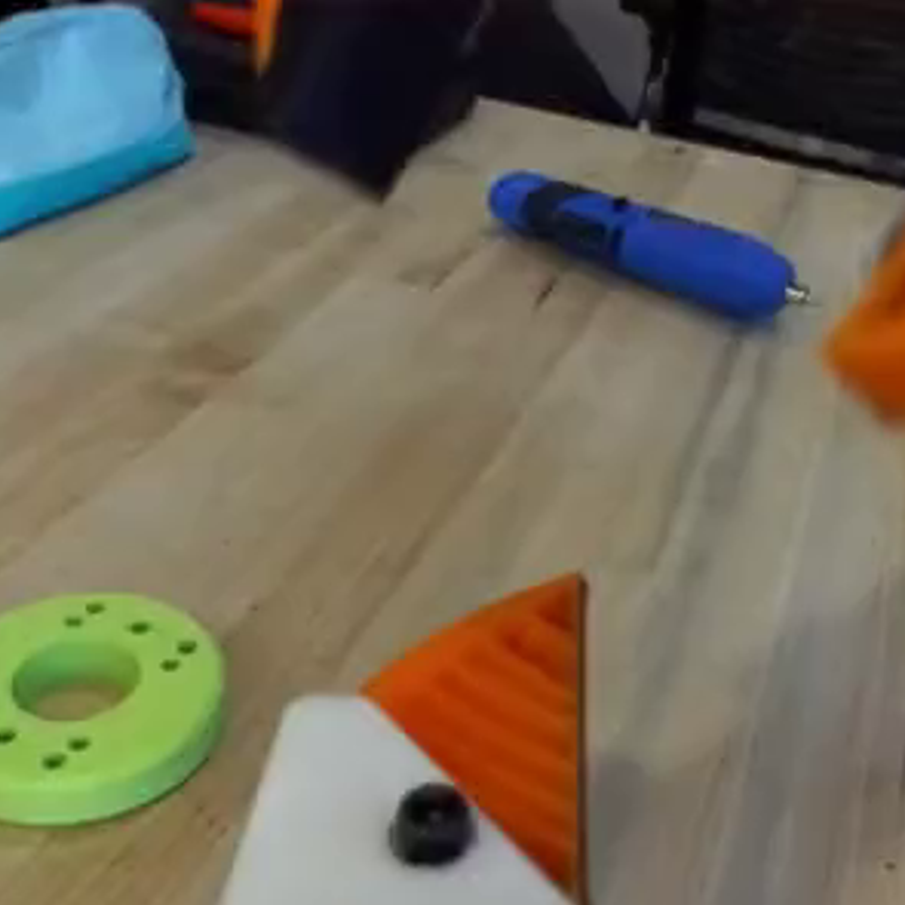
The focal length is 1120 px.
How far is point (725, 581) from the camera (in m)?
0.463
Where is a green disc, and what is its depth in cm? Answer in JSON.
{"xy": [72, 704], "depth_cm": 36.2}
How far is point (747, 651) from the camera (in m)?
0.429
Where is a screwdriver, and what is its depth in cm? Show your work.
Position in the image: (636, 246)
Endpoints: (491, 184), (809, 303)
Size in the image = √((809 − 491)² + (303 − 184)²) = 340 px
Physical size ≈ 21.5 cm
Depth = focal length × physical size ÷ size in the image = 1120 × 21.5 ÷ 340 = 70.8 cm
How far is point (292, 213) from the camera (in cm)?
71.4
